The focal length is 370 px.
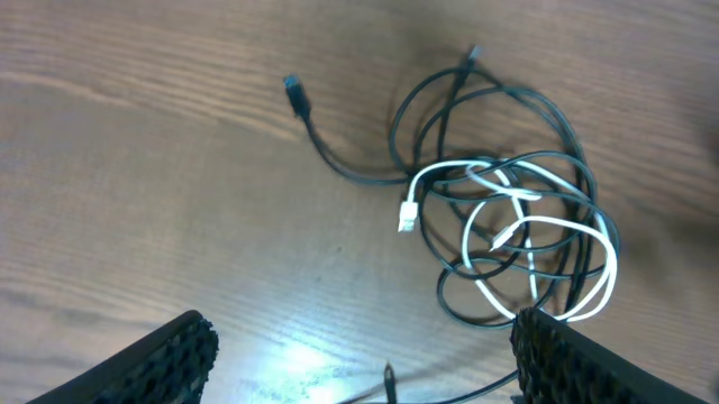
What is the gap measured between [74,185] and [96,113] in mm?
70

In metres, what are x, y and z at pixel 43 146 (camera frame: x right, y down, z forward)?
(-0.297, -0.053, 0.336)

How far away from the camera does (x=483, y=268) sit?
0.321 metres

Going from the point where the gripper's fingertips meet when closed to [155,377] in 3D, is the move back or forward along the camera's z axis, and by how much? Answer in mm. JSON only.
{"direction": "back", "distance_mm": 24}

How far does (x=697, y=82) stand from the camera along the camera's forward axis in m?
0.337

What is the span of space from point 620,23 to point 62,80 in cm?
53.5

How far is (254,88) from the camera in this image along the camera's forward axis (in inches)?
13.41

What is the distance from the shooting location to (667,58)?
0.340 metres

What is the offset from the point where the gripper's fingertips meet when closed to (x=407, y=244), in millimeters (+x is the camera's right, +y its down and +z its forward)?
(41, 3, 228)

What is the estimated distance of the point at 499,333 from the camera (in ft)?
1.030

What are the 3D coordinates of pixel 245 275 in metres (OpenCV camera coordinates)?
(-0.103, 0.064, 0.322)

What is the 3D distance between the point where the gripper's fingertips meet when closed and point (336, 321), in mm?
233

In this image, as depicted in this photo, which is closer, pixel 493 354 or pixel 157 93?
pixel 493 354

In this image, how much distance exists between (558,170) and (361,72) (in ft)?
0.664

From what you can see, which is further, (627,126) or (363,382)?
(627,126)

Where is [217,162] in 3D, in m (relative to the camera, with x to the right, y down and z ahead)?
(-0.132, -0.037, 0.333)

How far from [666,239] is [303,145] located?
336 millimetres

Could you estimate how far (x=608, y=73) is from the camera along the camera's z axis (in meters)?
0.339

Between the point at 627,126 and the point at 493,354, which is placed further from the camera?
the point at 627,126

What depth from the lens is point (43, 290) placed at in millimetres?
322

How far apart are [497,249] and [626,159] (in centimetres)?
14.6

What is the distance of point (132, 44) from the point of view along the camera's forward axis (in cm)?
34.7

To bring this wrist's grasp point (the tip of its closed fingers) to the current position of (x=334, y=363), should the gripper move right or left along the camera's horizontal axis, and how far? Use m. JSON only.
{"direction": "left", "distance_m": 0.023}

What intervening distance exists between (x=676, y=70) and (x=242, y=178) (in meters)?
0.417

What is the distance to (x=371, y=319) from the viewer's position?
0.316 m
